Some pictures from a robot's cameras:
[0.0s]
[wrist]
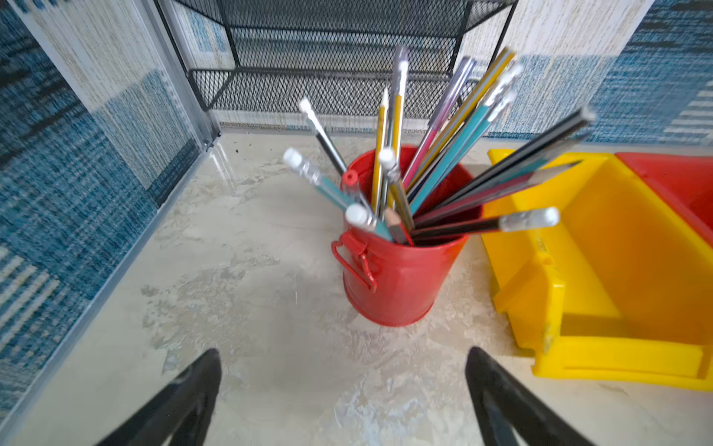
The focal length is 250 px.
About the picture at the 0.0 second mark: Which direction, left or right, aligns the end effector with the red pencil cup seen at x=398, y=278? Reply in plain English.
To line up with the red pencil cup seen at x=398, y=278, the gripper must shift right.
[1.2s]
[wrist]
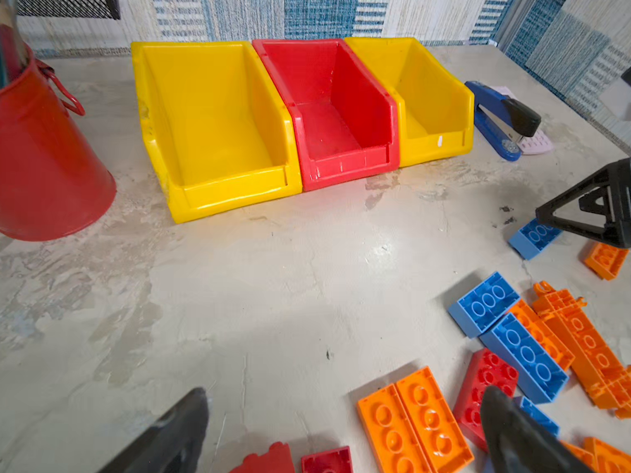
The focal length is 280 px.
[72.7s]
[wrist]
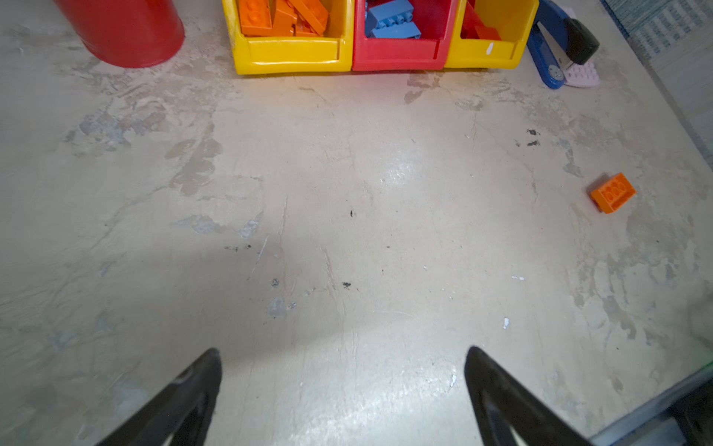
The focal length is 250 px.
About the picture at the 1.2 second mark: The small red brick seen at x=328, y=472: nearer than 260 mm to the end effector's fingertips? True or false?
true
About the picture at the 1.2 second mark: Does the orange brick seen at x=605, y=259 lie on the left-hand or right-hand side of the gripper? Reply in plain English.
Aligning the TCP with the orange brick seen at x=605, y=259 requires a shift to the right.
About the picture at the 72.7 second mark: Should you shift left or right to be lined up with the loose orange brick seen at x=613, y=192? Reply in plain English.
With the gripper as reference, the loose orange brick seen at x=613, y=192 sits to the right.
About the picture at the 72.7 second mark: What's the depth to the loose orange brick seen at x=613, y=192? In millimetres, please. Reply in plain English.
The camera sees the loose orange brick seen at x=613, y=192 at a depth of 328 mm.
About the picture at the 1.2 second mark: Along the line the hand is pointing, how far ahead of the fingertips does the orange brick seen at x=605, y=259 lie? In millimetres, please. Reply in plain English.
The orange brick seen at x=605, y=259 lies ahead of the gripper tips, along the gripper axis, by 224 mm.
